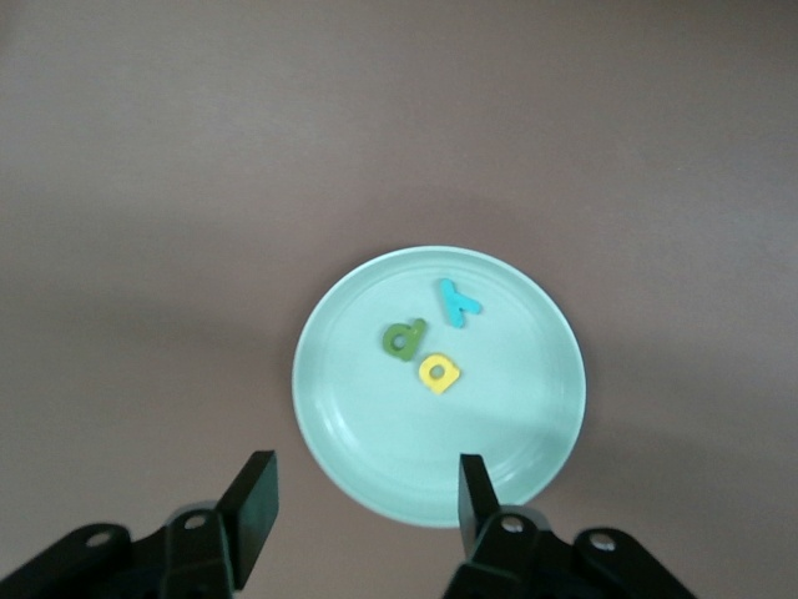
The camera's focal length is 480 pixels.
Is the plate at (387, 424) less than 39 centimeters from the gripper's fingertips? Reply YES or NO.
YES
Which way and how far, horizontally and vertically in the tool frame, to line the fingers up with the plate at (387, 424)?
right: 0.1 centimeters; down: 5.5 centimeters
